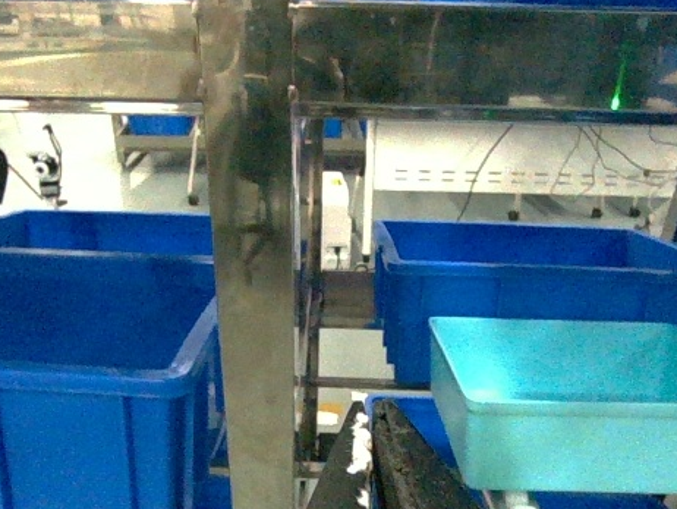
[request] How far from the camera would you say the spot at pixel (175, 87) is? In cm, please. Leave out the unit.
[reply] 23.9
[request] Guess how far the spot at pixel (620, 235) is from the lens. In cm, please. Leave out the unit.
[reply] 107.2
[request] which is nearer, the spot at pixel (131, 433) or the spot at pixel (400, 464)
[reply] spot at pixel (400, 464)
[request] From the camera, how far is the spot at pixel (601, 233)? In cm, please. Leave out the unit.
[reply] 107.4
